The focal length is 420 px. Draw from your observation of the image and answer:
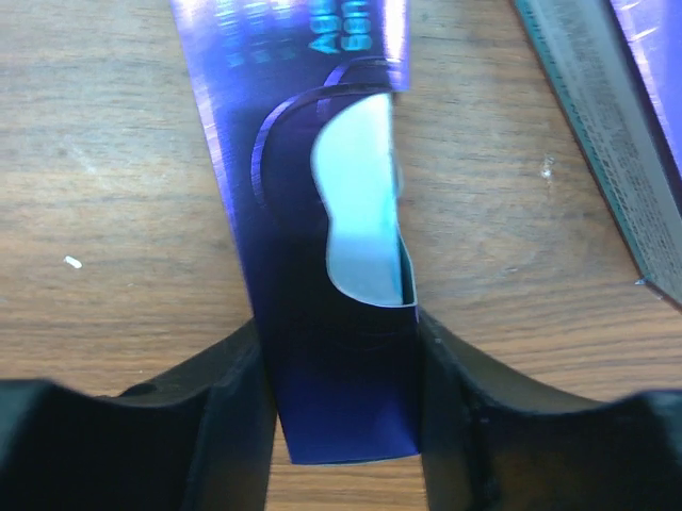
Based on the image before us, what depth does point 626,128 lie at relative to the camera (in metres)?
0.097

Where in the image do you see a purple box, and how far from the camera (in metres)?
(310, 213), 0.099 metres

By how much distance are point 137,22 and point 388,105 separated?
77 millimetres

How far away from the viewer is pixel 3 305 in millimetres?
152

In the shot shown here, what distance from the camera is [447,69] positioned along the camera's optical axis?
122 mm

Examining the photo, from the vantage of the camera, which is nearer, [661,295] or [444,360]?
[444,360]

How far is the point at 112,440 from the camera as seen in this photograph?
4.6cm

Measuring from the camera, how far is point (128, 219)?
13.9 centimetres

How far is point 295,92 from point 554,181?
9.4cm

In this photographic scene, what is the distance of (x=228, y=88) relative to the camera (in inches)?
3.55

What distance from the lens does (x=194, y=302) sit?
0.154 m

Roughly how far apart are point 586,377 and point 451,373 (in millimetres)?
125

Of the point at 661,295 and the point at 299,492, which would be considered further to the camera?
the point at 299,492

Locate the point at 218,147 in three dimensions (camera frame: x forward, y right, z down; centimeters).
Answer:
(9.4, -2.9, -2.6)

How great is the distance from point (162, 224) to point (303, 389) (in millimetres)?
74

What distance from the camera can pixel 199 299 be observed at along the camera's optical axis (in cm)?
15.4

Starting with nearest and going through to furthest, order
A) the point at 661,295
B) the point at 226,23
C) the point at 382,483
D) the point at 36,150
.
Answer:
the point at 226,23 < the point at 36,150 < the point at 661,295 < the point at 382,483

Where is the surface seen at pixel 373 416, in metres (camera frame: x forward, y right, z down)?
(0.117, 0.007, 0.043)
